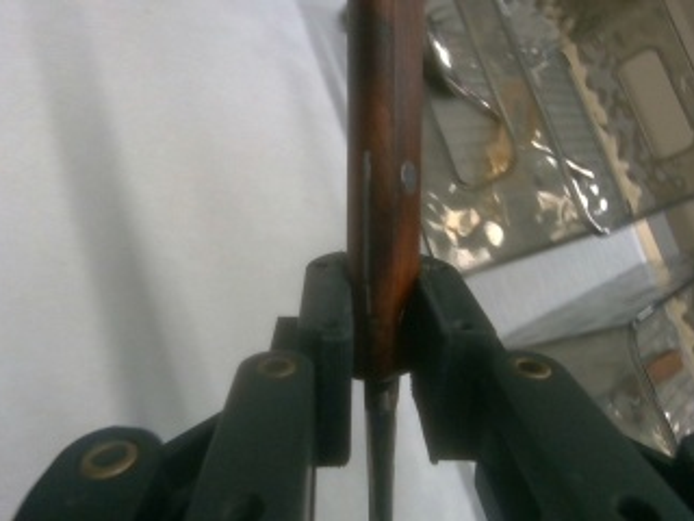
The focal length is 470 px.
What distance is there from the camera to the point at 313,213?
7.65 inches

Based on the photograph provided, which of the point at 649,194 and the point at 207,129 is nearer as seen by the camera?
the point at 207,129

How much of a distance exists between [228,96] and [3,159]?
0.083 meters

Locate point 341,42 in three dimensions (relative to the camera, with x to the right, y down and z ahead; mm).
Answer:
(-3, -109, 236)

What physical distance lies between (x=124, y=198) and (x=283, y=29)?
0.378 ft

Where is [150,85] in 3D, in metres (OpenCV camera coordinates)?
(-0.070, -0.063, 0.167)

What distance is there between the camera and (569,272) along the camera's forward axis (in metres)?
0.305

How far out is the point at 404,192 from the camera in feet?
0.263

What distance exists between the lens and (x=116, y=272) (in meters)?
0.142

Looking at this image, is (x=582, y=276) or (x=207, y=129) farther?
(x=582, y=276)

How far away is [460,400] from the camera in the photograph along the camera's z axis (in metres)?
0.069

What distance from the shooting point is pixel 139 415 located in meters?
0.134

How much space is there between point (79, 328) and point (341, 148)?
0.131 meters

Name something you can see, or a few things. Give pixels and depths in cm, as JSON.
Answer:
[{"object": "riveted handle", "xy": [382, 163], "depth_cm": 7.9}]

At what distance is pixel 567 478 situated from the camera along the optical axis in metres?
0.047

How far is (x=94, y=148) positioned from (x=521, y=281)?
22.2 cm

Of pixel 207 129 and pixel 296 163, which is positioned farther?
pixel 296 163

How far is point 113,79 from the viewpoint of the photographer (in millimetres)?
159
